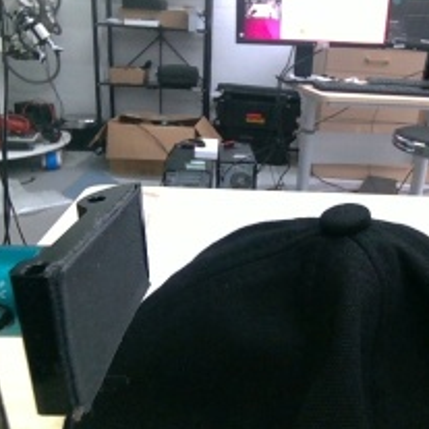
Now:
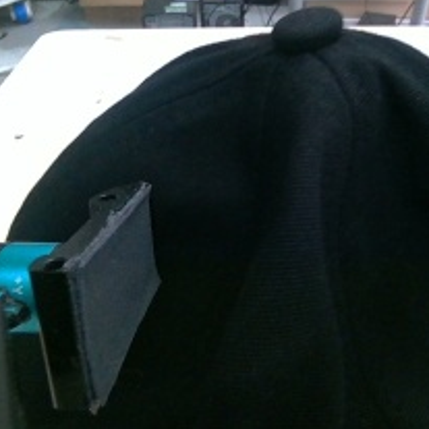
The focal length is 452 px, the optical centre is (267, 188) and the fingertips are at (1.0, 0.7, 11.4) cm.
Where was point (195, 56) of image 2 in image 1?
[256, 231]
